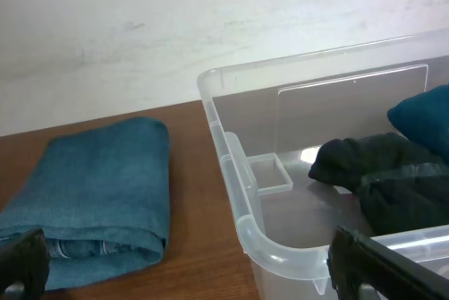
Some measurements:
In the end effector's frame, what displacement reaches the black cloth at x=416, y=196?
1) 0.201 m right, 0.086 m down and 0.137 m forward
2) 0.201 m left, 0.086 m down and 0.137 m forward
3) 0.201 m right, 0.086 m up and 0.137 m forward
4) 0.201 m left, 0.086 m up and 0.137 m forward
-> 1
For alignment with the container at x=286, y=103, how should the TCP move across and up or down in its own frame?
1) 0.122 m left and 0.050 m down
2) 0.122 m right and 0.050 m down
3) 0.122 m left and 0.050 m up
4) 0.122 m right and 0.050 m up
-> 2
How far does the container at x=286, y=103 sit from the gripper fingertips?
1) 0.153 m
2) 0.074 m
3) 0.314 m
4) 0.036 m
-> 3
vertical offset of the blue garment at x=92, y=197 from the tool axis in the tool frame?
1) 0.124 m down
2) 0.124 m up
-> 1
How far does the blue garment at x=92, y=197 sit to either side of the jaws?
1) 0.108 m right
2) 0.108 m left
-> 2
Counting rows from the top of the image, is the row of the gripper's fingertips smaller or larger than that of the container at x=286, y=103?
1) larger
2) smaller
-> 1
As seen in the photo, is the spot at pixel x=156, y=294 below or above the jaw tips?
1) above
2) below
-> 2
